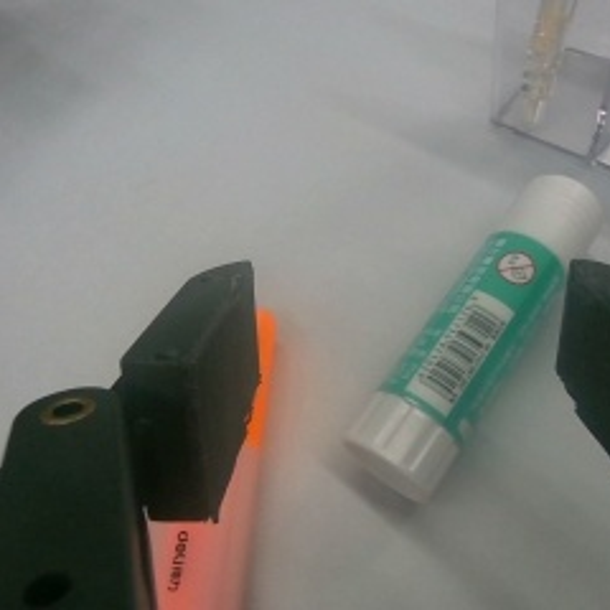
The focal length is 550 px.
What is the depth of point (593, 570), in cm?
12.5
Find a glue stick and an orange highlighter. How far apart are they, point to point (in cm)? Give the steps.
Glue stick: pixel (410, 430), depth: about 12.3 cm
Orange highlighter: pixel (202, 550), depth: about 12.4 cm
Difference across the image: about 5.4 cm
Depth difference = 12.4 - 12.3 = 0.1 cm
Distance = sqrt(difference across the image^2 + depth difference^2) = sqrt(5.4^2 + 0.1^2) = 5.4 cm
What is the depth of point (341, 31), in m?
0.258
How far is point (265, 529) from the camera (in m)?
0.138
